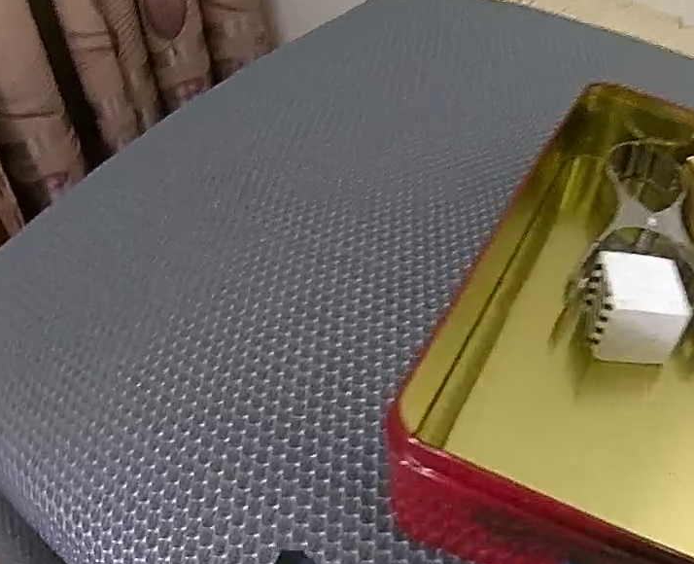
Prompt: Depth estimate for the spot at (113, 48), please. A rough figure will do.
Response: Looks like 633 millimeters.

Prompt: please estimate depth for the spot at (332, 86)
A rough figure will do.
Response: 394 millimeters or so.

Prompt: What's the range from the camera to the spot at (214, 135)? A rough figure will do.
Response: 362 millimeters.

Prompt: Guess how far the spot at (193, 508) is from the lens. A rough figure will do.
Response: Approximately 189 millimeters.

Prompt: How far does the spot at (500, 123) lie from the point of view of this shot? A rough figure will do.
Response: The camera is 345 millimeters from the spot at (500, 123).

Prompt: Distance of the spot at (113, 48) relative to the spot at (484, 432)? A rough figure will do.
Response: 640 millimeters or so.

